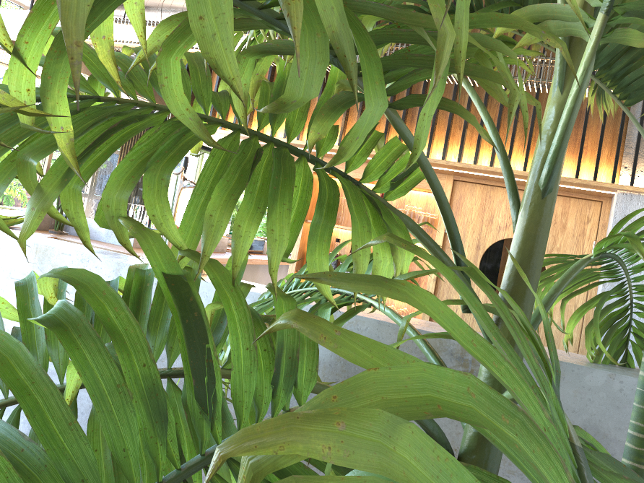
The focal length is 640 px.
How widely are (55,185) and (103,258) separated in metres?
2.13

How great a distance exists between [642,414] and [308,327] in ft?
4.39

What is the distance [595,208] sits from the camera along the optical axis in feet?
13.4

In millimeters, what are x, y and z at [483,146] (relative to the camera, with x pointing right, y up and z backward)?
(1009, 591, -3928)

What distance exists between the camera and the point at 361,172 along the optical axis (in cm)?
467

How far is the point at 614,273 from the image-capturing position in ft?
6.71

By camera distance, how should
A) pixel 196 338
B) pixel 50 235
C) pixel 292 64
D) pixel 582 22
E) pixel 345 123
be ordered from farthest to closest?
pixel 50 235 > pixel 345 123 > pixel 196 338 > pixel 582 22 > pixel 292 64

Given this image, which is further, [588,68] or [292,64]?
[588,68]

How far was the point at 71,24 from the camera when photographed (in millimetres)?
280

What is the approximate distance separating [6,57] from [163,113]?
482cm

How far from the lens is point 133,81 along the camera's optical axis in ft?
3.80

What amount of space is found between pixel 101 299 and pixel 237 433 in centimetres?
56

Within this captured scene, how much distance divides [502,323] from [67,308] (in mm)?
833

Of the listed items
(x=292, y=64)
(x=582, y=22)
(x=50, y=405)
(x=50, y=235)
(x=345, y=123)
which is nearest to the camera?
(x=292, y=64)

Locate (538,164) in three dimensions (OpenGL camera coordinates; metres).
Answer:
(0.44, 0.16, -1.26)

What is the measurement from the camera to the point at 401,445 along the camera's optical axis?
33 cm

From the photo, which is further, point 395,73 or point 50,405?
point 395,73

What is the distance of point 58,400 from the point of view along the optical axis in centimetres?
74

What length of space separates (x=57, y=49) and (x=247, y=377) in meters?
0.47

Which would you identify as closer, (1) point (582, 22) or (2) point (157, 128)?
(1) point (582, 22)

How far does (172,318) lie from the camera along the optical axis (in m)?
1.26

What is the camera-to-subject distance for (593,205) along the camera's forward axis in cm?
410

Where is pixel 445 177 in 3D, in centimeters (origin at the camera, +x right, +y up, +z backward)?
(87, 45, -444)
